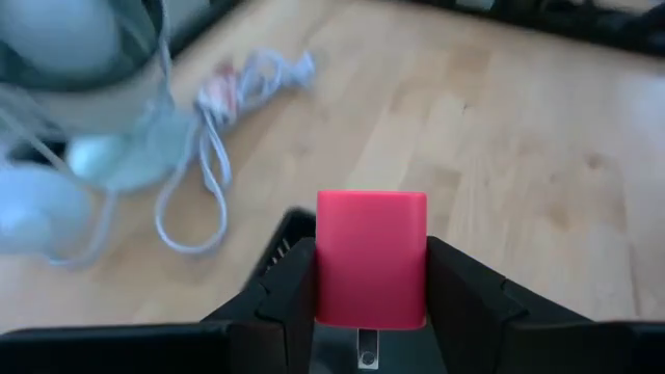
need distance the red block seen at column 371, row 258 to the spot at pixel column 296, row 36
A rough figure will do. 42 centimetres
For the spot at pixel column 195, row 228 and the red block seen at column 371, row 258, whose distance to the camera is larger? the spot at pixel column 195, row 228
As seen in the photo, which lies farther from the camera: the spot at pixel column 154, row 37 or the spot at pixel column 360, row 284? the spot at pixel column 154, row 37
What distance is the spot at pixel column 557, row 159 from the camera at? A rough figure will do. 33 centimetres
How far away does the spot at pixel column 394, row 317 sit from the point where this was shot? A rough figure will do. 10 centimetres
How do the spot at pixel column 176, row 305 and the spot at pixel column 296, row 36 compare, which is closer to the camera? the spot at pixel column 176, row 305
